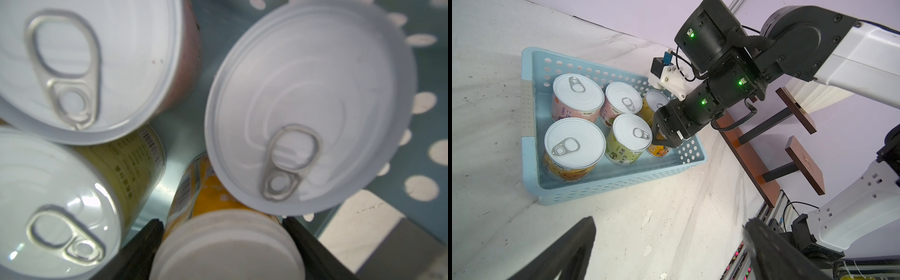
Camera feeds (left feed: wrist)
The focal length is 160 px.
Is the fingertip distance to the plain-topped tin at (228,248) shorter than 3 cm? Write 1 for yes and 0 for no.
Answer:
0
